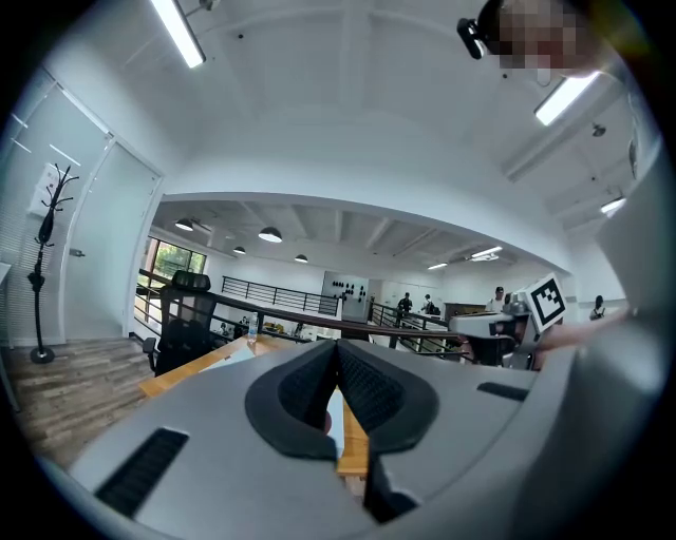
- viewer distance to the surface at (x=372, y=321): 22.2 ft
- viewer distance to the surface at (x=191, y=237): 13.9 ft
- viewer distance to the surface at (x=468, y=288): 16.3 ft
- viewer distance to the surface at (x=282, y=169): 5.2 ft
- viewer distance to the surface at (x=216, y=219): 15.8 ft
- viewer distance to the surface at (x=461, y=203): 5.1 ft
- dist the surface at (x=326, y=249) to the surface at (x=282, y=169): 18.8 ft
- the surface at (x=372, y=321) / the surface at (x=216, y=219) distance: 24.6 ft
